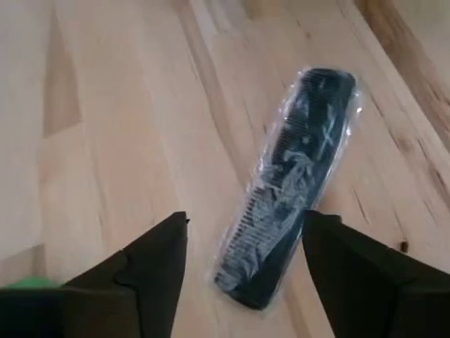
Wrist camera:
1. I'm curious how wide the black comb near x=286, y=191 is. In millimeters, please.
32 mm
